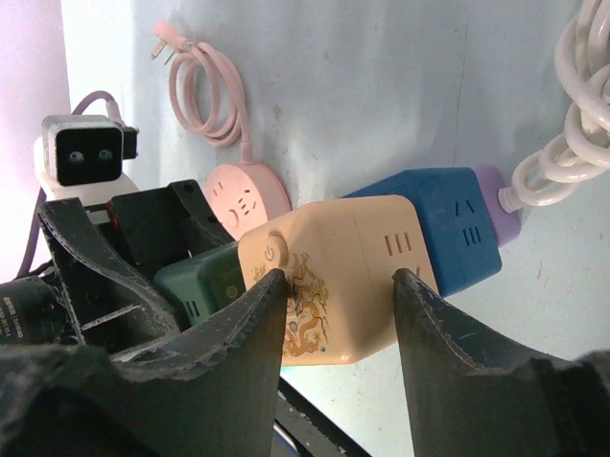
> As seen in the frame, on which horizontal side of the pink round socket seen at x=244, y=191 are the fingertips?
right
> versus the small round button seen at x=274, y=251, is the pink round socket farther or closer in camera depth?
farther
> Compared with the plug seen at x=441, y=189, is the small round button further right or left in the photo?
left
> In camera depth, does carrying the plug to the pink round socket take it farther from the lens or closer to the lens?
farther
